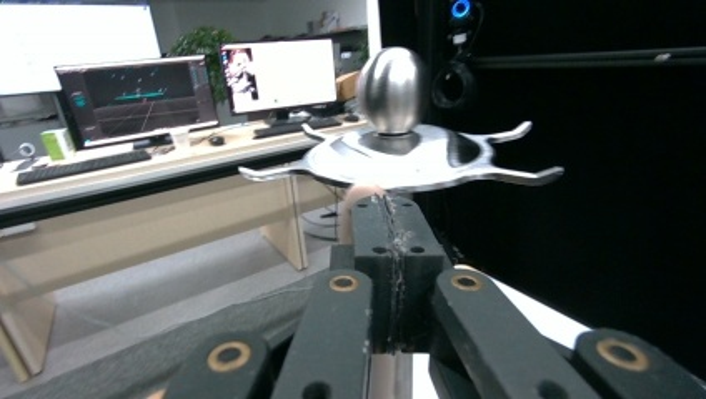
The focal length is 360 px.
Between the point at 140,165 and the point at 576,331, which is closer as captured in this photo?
the point at 576,331

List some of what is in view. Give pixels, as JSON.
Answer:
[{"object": "pale beige utensil handle", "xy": [355, 197]}]

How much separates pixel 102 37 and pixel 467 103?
2973 mm

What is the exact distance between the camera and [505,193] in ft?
4.129

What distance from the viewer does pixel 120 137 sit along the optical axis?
4.703 ft

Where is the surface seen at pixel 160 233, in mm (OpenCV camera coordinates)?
(-713, 125, 1333)

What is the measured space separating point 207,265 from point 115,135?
2.400 ft

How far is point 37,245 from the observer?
114.9cm

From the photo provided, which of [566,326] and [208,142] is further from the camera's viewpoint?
[208,142]

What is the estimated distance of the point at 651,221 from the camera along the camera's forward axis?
945 mm

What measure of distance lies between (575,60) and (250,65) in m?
1.212

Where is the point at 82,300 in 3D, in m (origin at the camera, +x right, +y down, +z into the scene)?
(-1.199, 0.444, 1.588)

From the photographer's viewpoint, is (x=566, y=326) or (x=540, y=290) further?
(x=540, y=290)

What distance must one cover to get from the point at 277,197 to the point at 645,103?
49.54 inches

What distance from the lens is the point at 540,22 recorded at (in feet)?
3.343

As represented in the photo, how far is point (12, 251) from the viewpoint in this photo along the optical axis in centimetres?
112.2

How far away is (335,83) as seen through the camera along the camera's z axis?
1.758 m

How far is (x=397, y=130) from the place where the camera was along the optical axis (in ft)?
0.495
